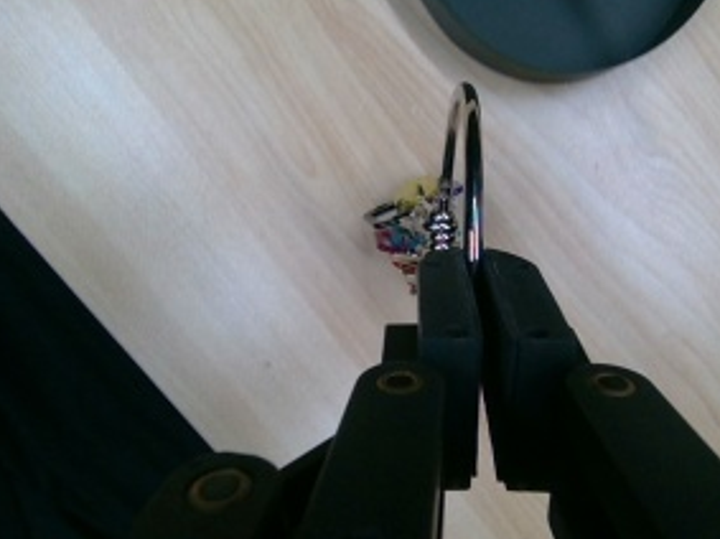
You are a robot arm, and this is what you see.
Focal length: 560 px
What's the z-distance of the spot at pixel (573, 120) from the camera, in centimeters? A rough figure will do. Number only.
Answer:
28
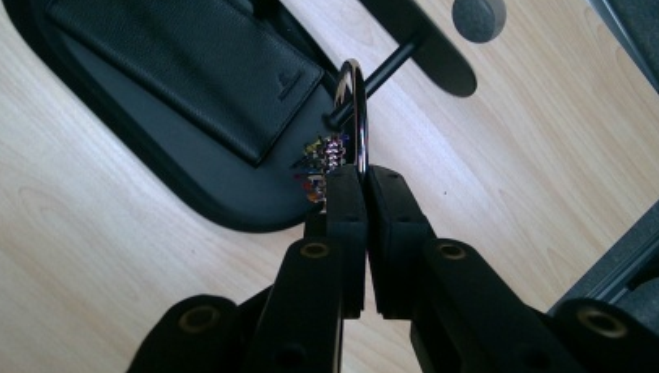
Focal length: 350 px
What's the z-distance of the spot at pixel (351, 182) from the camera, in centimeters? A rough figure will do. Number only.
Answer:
10
